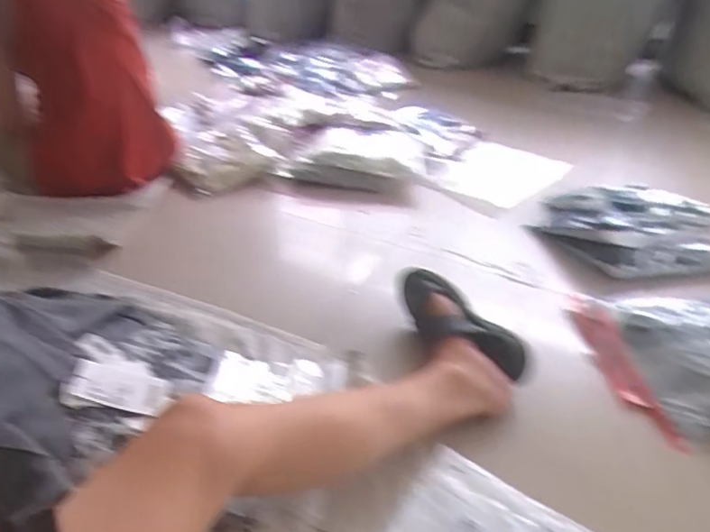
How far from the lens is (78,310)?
849 millimetres

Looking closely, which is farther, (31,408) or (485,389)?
(485,389)

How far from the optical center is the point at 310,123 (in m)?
1.673

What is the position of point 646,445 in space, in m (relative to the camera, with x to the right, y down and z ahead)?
(0.468, 0.290, 0.885)

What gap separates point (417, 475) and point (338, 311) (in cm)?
106.0

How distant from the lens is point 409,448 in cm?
77.1

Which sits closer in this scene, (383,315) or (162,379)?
(162,379)

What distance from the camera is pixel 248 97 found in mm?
2012

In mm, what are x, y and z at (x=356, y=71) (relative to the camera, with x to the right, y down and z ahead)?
(6, -946, 2577)

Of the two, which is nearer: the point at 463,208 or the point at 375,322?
the point at 463,208

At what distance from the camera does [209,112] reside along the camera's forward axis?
1.677 metres

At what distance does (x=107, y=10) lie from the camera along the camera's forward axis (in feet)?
3.534

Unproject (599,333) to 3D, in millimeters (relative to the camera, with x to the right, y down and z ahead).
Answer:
(474, 131, 1063)

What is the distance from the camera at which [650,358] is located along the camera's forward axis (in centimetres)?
99.3

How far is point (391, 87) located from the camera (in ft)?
8.867

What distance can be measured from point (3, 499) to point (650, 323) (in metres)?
1.063

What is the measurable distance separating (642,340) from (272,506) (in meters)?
0.746

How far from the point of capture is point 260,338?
994mm

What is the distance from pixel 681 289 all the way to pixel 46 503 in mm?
1273

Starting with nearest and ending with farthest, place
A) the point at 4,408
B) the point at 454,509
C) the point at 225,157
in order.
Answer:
1. the point at 4,408
2. the point at 454,509
3. the point at 225,157

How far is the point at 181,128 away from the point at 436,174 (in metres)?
0.871

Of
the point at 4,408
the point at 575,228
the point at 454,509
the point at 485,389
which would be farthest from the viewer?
the point at 575,228

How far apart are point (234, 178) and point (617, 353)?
1.014m
